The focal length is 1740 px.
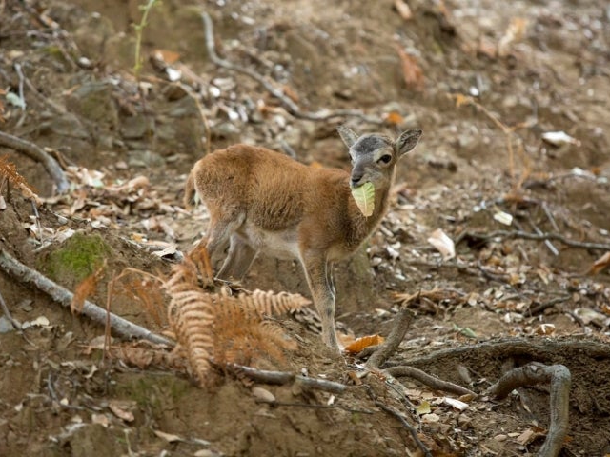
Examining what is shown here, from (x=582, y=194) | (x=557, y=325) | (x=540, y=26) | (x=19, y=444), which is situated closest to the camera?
(x=19, y=444)

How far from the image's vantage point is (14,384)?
466 inches

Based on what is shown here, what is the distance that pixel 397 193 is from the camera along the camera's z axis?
26.5m

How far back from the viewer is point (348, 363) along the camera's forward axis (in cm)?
1554

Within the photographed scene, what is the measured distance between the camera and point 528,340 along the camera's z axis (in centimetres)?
1678

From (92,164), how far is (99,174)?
0.76 metres

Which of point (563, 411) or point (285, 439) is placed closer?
point (285, 439)

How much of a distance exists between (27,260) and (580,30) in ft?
97.2

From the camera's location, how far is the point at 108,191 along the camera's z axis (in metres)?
22.1

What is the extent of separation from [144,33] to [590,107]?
36.5ft

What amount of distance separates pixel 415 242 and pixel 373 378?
33.1 ft

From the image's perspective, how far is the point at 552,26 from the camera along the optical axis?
40765 mm

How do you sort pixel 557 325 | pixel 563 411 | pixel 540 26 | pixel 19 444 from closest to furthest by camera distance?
pixel 19 444 < pixel 563 411 < pixel 557 325 < pixel 540 26

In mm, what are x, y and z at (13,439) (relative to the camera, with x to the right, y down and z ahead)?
(-1892, 1372, 11286)

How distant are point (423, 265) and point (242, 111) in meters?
5.10

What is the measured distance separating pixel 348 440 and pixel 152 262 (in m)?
3.10

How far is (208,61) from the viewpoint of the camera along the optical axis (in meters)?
28.7

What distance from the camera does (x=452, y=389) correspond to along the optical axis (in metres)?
15.9

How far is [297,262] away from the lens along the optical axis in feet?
70.8

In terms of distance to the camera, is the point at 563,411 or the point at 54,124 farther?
the point at 54,124

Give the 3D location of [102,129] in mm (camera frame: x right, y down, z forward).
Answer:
(-2856, -1404, 24492)

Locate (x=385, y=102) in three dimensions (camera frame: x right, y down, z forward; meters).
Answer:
(1.43, -2.25, 30.89)
